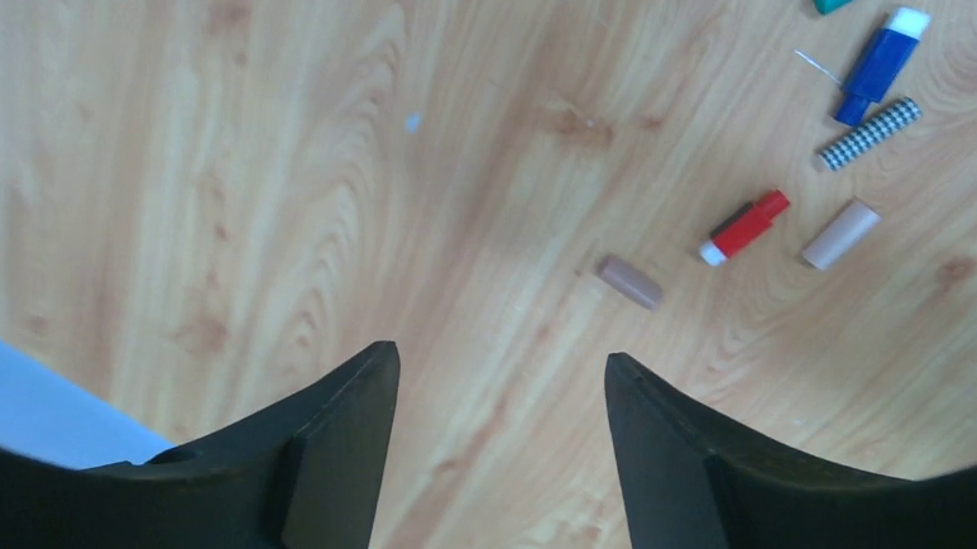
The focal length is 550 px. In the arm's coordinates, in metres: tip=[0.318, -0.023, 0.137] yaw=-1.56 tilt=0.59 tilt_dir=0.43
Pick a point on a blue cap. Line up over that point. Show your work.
Blue cap: at (855, 105)
Spot straight below the gripper: (571, 246)
Offset right in the image ≈ 0.108 m
Offset up in the image ≈ 0.067 m
Image right, in the arm's axes = (cos(yaw), sin(yaw)) = (cos(-1.56), sin(-1.56)) = (0.011, -1.000)
Image up, in the arm's axes = (-sin(yaw), cos(yaw)) = (1.000, 0.011)
Move = offset right × image right + offset up × image up = 0.108 × (0.011, -1.000) + 0.067 × (1.000, 0.011) = (0.068, -0.107) m
Target = tip + move = (0.318, -0.023) + (0.068, -0.107) = (0.386, -0.130) m
Length of the move = √(0.068² + (-0.107)²) = 0.127 m
Lined up before moving (within 0.02 m)? 0.127 ≥ 0.02, so no
